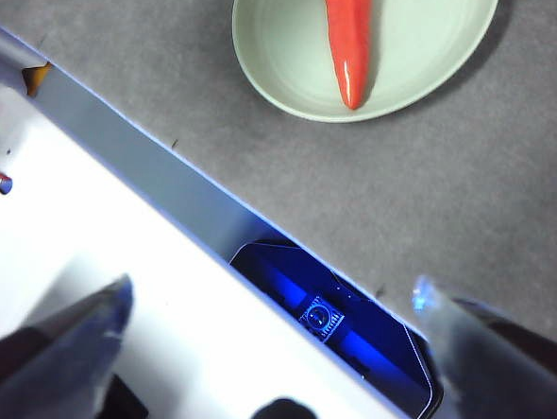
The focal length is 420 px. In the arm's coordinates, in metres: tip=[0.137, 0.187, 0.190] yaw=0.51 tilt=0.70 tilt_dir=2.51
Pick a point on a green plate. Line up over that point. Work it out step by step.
Green plate: at (280, 45)
Going straight down, the gripper lands at: (359, 305)
Offset right in the image ≈ -0.057 m
Offset up in the image ≈ 0.212 m
Image right, in the arm's axes = (cos(yaw), sin(yaw)) = (cos(0.51), sin(0.51)) = (0.873, 0.488)
Image up, in the arm's axes = (-sin(yaw), cos(yaw)) = (-0.488, 0.873)
Move = offset right · image right + offset up · image up = -0.057 · (0.873, 0.488) + 0.212 · (-0.488, 0.873) = (-0.153, 0.157) m
Goal = tip + move = (0.137, 0.187) + (-0.153, 0.157) = (-0.016, 0.344) m
Distance to move = √((-0.153)² + 0.157²) = 0.219 m
Already lined up (within 0.02 m)? 0.219 ≥ 0.02, so no
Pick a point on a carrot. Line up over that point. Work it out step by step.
Carrot: at (349, 36)
Going straight down, the gripper lands at: (359, 305)
Offset right in the image ≈ 0.005 m (measured in the arm's xy plane; from this camera angle, the point appears left of the landing spot)
Offset up in the image ≈ 0.187 m
Image right, in the arm's axes = (cos(yaw), sin(yaw)) = (cos(0.51), sin(0.51)) = (0.873, 0.488)
Image up, in the arm's axes = (-sin(yaw), cos(yaw)) = (-0.488, 0.873)
Move = offset right · image right + offset up · image up = 0.005 · (0.873, 0.488) + 0.187 · (-0.488, 0.873) = (-0.087, 0.166) m
Goal = tip + move = (0.137, 0.187) + (-0.087, 0.166) = (0.050, 0.353) m
Distance to move = √((-0.087)² + 0.166²) = 0.187 m
Already lined up (within 0.02 m)? 0.187 ≥ 0.02, so no
